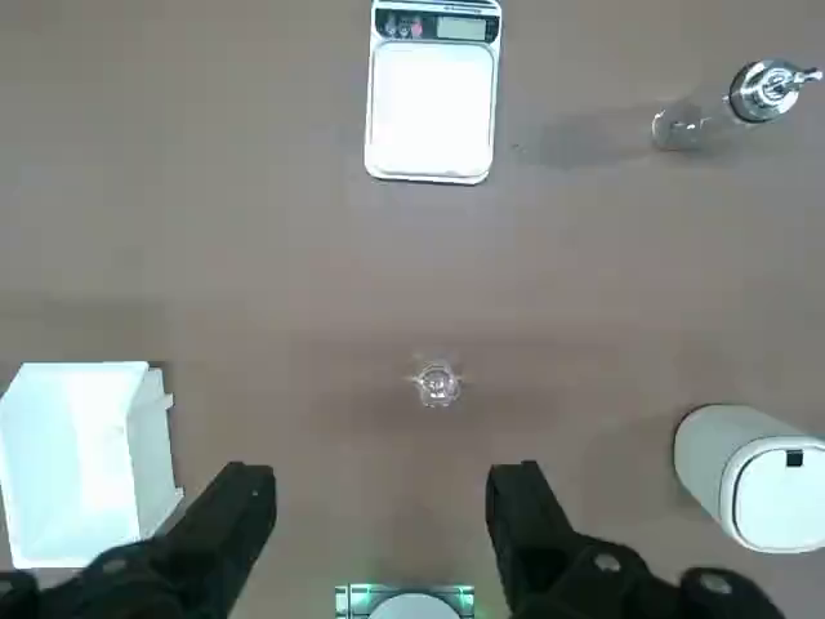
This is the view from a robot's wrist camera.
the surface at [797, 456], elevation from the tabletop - 5.5 inches
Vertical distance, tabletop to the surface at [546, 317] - 0.0 inches
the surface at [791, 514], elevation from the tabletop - 5.5 inches
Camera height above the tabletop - 24.8 inches
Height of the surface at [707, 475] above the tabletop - 3.7 inches
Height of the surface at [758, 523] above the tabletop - 5.5 inches
